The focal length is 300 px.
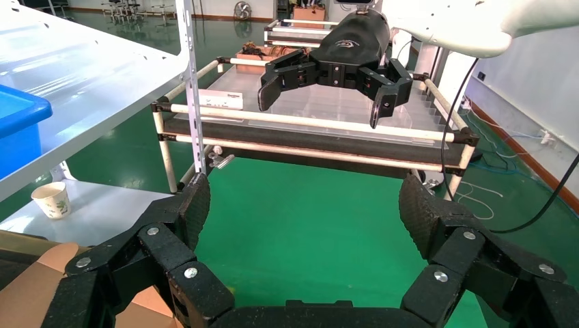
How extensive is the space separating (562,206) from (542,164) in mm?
353

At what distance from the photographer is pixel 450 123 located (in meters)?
1.07

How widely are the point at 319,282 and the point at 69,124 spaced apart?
1.515 ft

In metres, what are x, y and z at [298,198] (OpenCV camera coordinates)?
(0.020, 0.074, 0.715)

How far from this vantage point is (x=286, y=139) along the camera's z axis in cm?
102.5

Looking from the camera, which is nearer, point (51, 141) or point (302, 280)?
point (51, 141)

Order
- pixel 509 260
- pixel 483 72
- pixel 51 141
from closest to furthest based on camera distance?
pixel 509 260
pixel 51 141
pixel 483 72

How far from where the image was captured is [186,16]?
580 mm

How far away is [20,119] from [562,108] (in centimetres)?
282.9

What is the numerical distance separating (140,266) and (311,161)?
918 millimetres

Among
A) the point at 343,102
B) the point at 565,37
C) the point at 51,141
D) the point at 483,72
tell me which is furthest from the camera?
the point at 483,72

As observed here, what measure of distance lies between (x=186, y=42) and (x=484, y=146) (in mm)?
2841

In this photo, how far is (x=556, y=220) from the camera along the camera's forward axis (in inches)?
74.60

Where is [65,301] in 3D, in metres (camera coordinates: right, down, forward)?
(-0.059, 0.035, 0.078)

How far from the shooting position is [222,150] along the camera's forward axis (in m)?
1.08

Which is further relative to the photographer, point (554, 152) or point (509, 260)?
point (554, 152)

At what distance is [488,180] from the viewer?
7.322 feet

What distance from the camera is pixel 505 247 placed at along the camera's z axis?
0.330ft

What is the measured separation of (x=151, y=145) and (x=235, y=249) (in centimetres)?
217.5

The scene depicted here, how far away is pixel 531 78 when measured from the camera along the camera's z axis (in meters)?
2.37

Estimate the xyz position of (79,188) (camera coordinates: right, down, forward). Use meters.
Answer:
(-0.647, 0.063, 0.904)

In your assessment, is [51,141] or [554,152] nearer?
[51,141]

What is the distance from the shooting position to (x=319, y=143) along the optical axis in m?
1.01
